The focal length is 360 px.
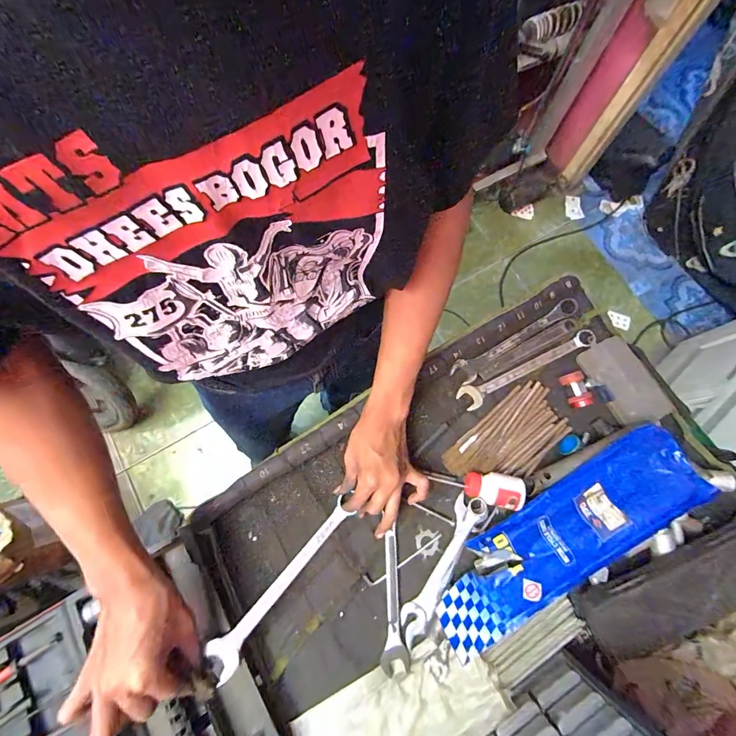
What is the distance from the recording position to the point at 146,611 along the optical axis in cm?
34.2

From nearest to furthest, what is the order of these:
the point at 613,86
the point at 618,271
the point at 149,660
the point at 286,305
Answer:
the point at 286,305 → the point at 149,660 → the point at 613,86 → the point at 618,271

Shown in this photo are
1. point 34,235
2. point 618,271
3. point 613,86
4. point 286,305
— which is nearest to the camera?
point 34,235

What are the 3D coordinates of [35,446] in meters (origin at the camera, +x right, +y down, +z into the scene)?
(-0.284, 0.067, 0.307)

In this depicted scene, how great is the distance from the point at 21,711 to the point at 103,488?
0.30 metres

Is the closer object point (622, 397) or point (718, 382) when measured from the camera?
point (622, 397)

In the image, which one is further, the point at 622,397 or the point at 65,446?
the point at 622,397

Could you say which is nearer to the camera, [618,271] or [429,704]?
[429,704]

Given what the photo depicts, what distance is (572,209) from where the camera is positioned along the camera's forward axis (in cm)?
145.5

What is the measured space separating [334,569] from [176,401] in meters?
1.01

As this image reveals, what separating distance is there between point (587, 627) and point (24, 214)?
0.63 meters

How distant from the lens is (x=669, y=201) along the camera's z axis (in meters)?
1.36

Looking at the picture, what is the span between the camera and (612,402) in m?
0.50

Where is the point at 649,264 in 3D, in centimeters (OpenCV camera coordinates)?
(107.7, -39.7, 137.5)

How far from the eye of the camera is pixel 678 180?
1.32 m

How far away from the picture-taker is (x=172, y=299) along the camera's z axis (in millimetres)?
234

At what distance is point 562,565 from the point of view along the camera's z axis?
16.82 inches

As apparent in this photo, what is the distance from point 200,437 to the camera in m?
1.23

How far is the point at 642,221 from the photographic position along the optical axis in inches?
55.85

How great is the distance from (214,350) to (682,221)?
1.74 metres

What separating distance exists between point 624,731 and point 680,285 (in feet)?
4.87

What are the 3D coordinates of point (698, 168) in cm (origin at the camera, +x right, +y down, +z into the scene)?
(116.0, -69.9, 126.2)

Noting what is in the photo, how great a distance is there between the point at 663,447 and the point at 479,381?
230 millimetres
